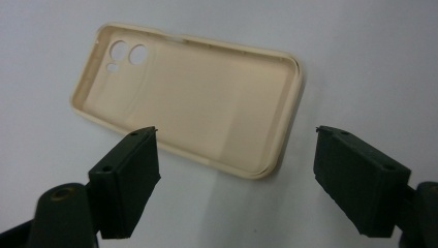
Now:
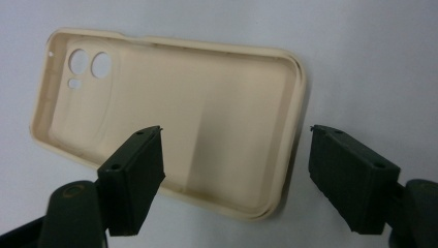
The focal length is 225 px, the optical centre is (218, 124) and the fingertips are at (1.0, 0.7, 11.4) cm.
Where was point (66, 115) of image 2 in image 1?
[102, 91]
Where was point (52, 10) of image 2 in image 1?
[103, 8]
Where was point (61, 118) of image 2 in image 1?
[97, 93]
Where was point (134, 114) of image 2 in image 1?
[162, 95]
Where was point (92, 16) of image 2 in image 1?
[137, 15]
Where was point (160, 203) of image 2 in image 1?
[177, 166]
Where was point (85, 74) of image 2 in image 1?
[122, 61]
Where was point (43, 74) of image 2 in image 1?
[89, 58]
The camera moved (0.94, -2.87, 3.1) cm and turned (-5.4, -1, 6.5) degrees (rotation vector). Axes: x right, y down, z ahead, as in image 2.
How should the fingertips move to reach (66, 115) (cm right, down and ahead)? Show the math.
Match in image 1: (102, 91)
Lens distortion: small
Without the rotation = (102, 91) rotated by (5.4, 1, -6.5) degrees = (101, 83)
Disparity in x = 101 − 66 = 35 px
Pixels from centre = 101 − 218 = -117 px
Depth = (focal length × move right − pixels from centre × move ahead) ÷ disparity = (225 × 0.94 − (-117) × 3.1) ÷ 35 = (211.5 − (-362.7)) ÷ 35 = 574.2 ÷ 35 = 16.4 cm
Right of the camera = (x − centre x) × depth ÷ focal length = (66 − 218) × 16.4 ÷ 225 = -11.1 cm
Down from the camera = (y − centre y) × depth ÷ focal length = (115 − 124) × 16.4 ÷ 225 = -0.7 cm
From the fingertips = (right, down, depth) − fingertips = (-11.1, -0.7, 16.4) − (1.0, 0.7, 11.4) = (-12.1, -1.4, 5.0) cm
Would closing now pinch that exact spot? no
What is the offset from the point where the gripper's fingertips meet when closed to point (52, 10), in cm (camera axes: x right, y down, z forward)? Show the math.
Match in image 1: (103, 8)
Lens distortion: small
Without the rotation = (103, 8) rotated by (5.4, 1, -6.5) degrees = (88, -4)
Disparity in x = 88 − 52 = 36 px
Pixels from centre = 88 − 218 = -130 px
Depth = (focal length × move right − pixels from centre × move ahead) ÷ disparity = (225 × 0.94 − (-130) × 3.1) ÷ 36 = (211.5 − (-403)) ÷ 36 = 614.5 ÷ 36 = 17.1 cm
Right of the camera ≈ -12.8 cm
Down from the camera ≈ -8.7 cm
From the fingertips = (right, down, depth) − fingertips = (-12.8, -8.7, 17.1) − (1.0, 0.7, 11.4) = (-13.8, -9.4, 5.7) cm
Would closing now pinch that exact spot? no
